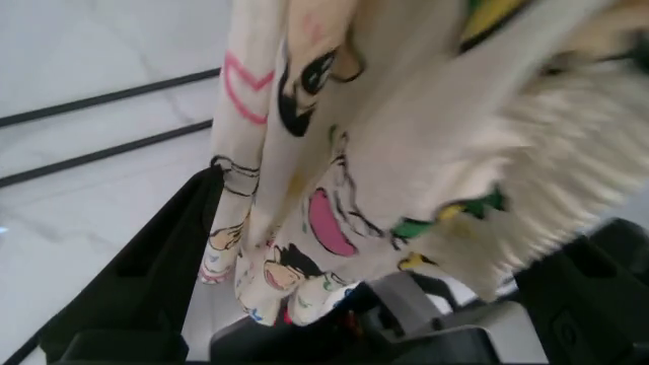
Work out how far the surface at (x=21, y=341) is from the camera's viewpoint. 62.3 cm
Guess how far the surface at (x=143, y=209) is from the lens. 75.0 cm
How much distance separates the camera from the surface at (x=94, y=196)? 73.5 cm
